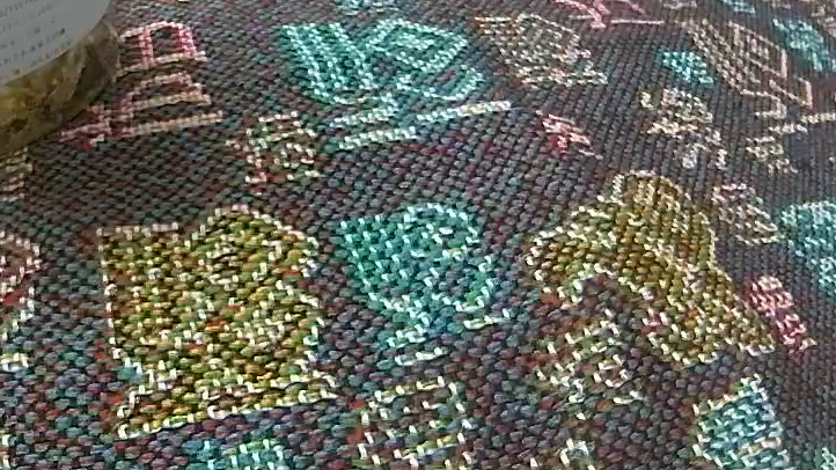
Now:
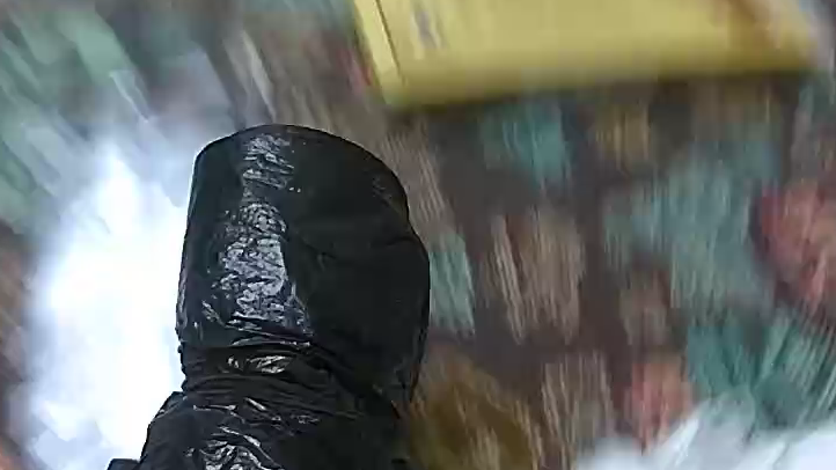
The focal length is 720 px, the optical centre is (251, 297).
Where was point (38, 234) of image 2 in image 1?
out of view
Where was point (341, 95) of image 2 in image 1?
out of view
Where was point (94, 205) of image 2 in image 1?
out of view
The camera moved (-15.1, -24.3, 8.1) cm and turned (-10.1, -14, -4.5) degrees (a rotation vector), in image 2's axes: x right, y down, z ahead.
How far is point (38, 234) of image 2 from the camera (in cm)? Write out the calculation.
In image 1: out of view, so can't triangulate
Depth by eye ≈ 23.7 cm
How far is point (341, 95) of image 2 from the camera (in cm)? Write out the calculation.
In image 1: out of view, so can't triangulate
Depth by eye ≈ 24.2 cm
